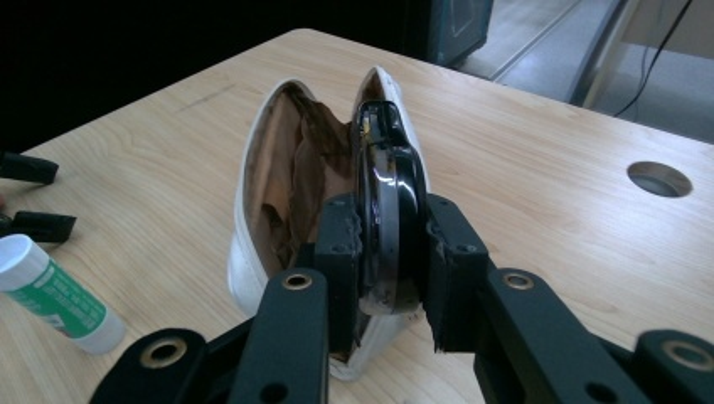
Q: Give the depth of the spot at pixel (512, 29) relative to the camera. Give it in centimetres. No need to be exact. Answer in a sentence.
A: The spot at pixel (512, 29) has a depth from the camera of 214 centimetres.
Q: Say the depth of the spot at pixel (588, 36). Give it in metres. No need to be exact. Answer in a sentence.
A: In camera coordinates, the spot at pixel (588, 36) has a depth of 2.04 metres.
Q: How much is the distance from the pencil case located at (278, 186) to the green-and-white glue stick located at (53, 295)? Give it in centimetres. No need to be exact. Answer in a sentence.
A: The estimated distance from the green-and-white glue stick located at (53, 295) to the pencil case located at (278, 186) is 13 centimetres.
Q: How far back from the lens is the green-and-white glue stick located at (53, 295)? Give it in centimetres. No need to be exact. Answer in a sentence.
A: The distance from the camera to the green-and-white glue stick located at (53, 295) is 20 centimetres.
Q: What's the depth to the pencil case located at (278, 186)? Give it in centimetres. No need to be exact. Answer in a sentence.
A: From the viewpoint of this photo, the pencil case located at (278, 186) is 21 centimetres away.
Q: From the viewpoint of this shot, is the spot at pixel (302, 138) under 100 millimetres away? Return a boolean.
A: False
